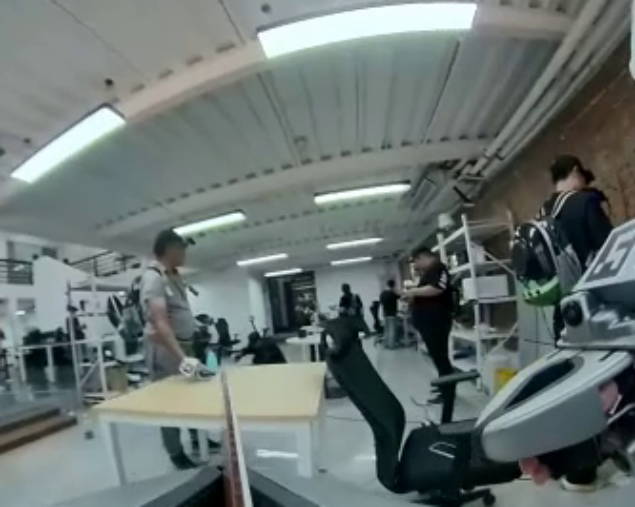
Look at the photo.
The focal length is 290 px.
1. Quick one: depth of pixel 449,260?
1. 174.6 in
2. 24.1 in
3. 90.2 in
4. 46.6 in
1
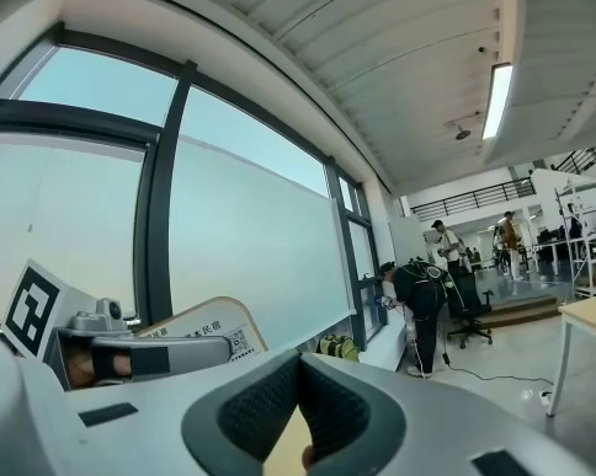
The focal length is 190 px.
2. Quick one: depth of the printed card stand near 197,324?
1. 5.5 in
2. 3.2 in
1
